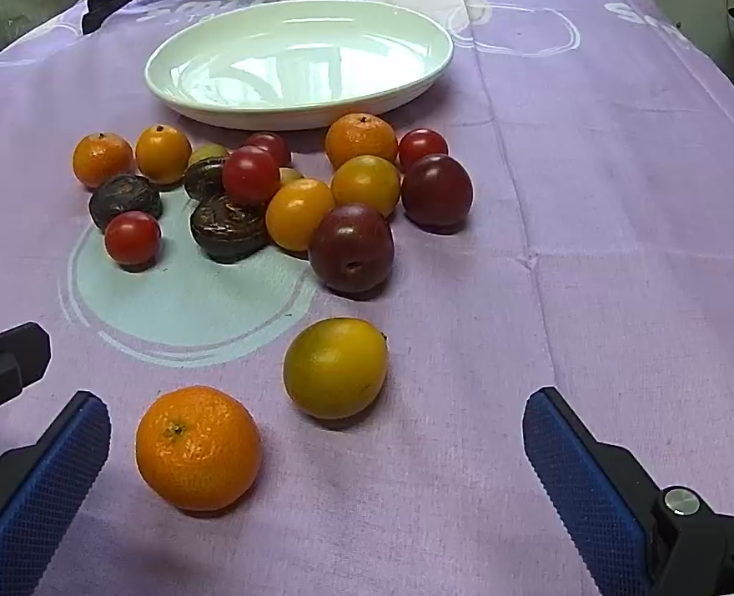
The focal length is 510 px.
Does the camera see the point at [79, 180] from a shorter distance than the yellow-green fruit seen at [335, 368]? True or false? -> False
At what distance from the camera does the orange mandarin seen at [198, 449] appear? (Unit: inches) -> The orange mandarin seen at [198, 449] sits about 6.2 inches away.
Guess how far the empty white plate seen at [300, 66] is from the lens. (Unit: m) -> Somewhere near 0.413 metres.
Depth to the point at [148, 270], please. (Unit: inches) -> About 10.2 inches.
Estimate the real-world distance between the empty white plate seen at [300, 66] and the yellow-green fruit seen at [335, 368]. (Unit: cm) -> ~32.5 centimetres
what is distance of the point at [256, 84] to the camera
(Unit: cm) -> 39.1 centimetres from the camera.
